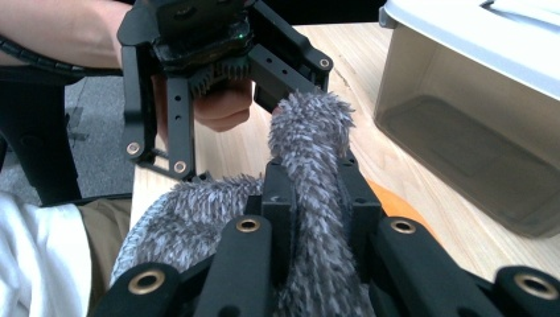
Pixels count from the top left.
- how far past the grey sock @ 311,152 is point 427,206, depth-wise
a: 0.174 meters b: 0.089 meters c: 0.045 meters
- a
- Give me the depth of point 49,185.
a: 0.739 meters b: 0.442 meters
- b
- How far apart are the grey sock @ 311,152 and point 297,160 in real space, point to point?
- 0.005 meters
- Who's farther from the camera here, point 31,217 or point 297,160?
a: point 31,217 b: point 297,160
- a
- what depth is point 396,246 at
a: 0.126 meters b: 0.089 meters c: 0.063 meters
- c
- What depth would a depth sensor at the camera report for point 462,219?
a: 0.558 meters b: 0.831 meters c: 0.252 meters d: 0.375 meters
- c
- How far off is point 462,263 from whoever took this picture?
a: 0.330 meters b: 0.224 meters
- b
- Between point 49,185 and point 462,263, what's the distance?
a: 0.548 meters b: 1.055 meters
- a
